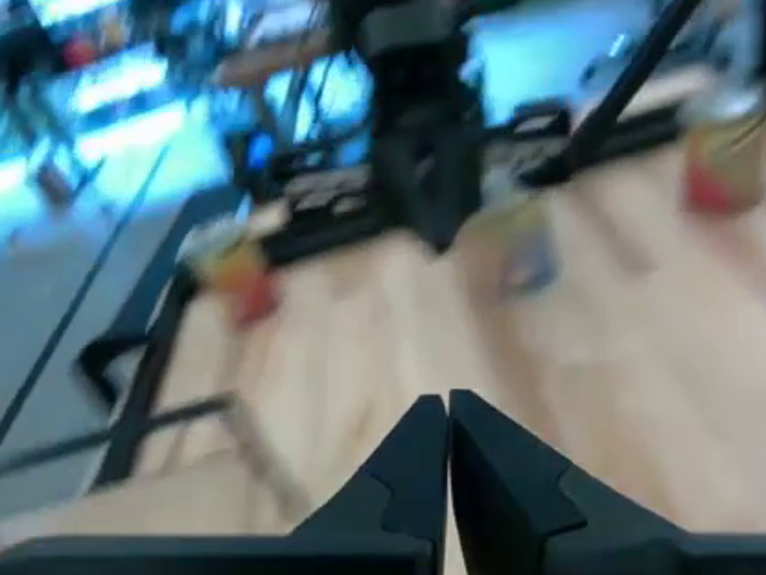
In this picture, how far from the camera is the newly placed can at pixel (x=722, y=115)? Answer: roughly 502 millimetres
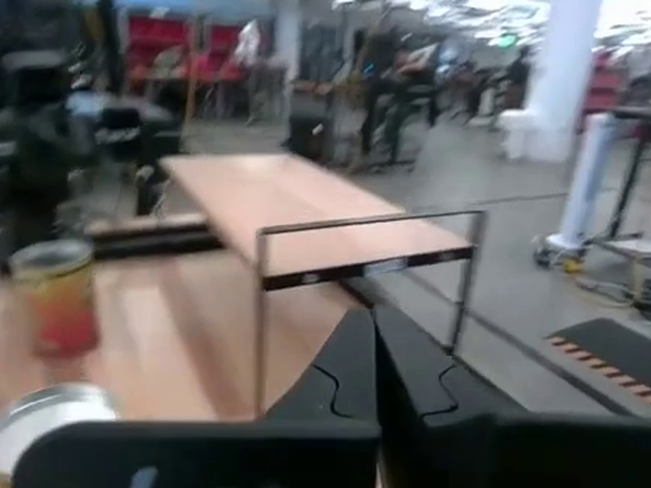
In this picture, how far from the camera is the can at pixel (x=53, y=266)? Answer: roughly 433 millimetres
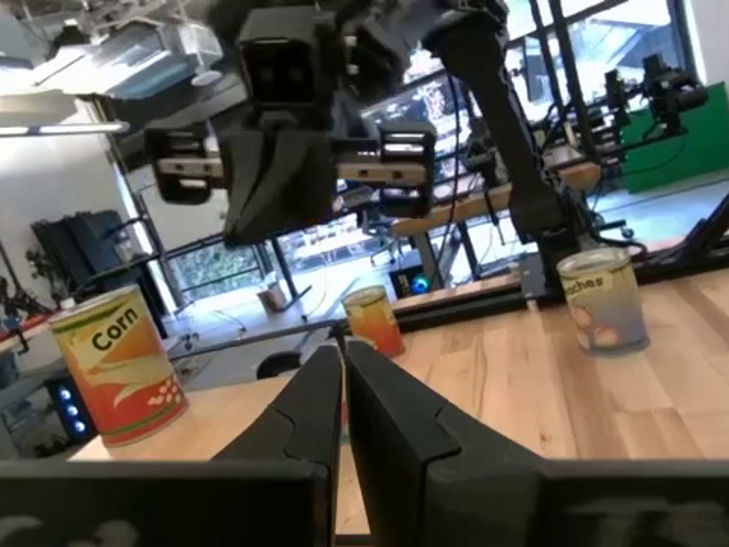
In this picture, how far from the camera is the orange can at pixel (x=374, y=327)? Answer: roughly 698 millimetres
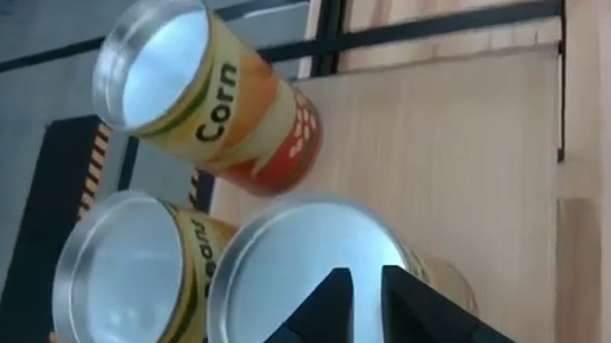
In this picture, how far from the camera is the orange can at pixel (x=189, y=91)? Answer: roughly 176 millimetres
